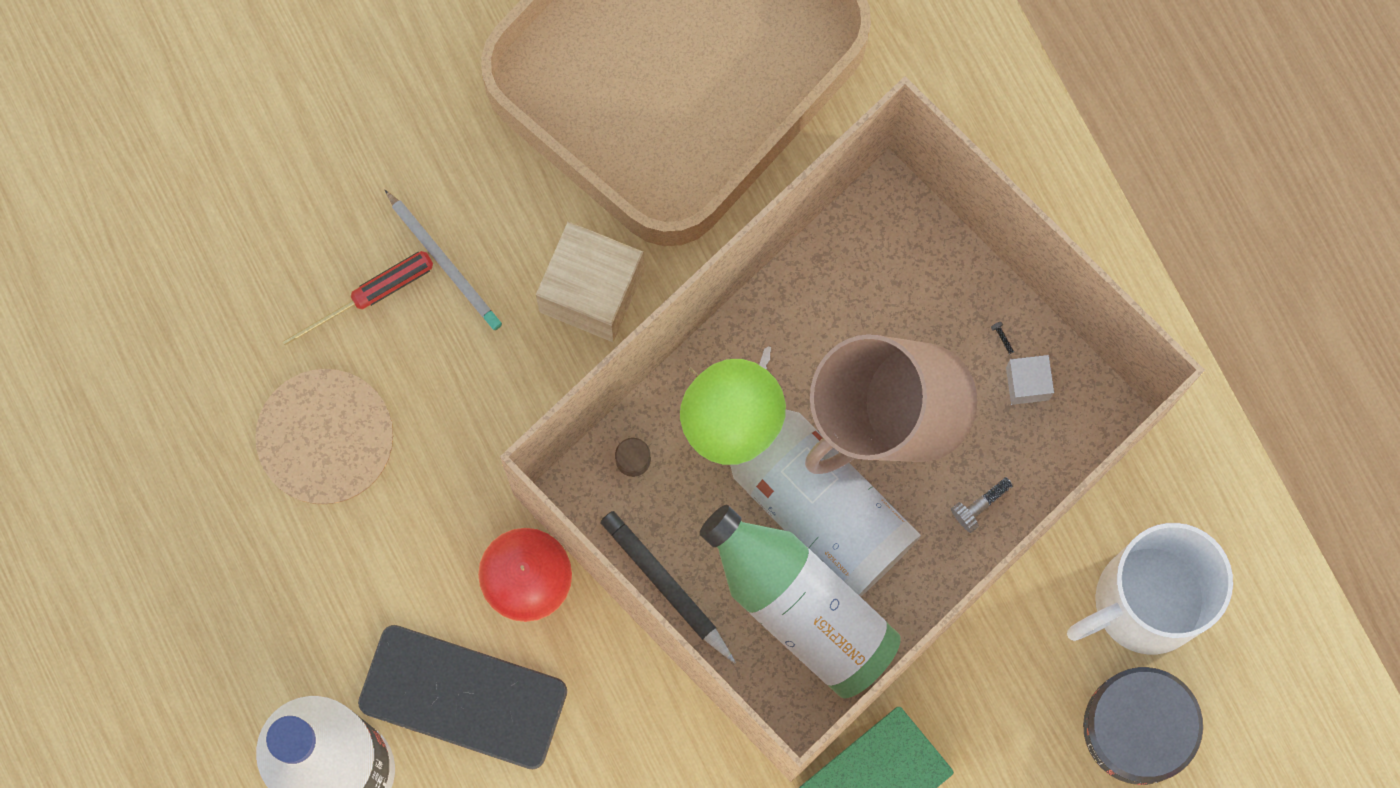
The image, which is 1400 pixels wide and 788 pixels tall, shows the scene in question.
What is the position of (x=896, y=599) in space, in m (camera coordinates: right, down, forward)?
(0.148, 0.154, 2.168)

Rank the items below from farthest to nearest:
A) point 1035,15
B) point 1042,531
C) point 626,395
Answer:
point 1035,15 → point 626,395 → point 1042,531

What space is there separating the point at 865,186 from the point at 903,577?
305 millimetres

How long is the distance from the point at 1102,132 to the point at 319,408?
1.06 meters

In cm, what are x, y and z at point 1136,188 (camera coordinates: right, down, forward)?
(44.2, -20.8, 292.3)

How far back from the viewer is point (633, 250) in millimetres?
2159

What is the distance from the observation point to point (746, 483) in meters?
2.14

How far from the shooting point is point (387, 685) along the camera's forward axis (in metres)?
2.15

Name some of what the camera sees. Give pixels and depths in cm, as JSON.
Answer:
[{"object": "bottle", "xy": [827, 507], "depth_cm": 211.1}, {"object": "block", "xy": [1029, 379], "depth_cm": 217.1}]

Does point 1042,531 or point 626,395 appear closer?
point 1042,531

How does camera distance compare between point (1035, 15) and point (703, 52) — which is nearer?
point (703, 52)

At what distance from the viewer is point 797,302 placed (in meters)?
2.21

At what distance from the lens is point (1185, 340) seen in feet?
7.25

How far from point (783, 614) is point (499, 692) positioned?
231 mm

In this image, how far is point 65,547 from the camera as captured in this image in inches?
85.65

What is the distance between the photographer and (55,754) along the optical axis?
2145 mm

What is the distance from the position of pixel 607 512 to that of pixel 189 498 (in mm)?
317

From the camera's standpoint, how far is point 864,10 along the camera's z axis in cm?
221.3
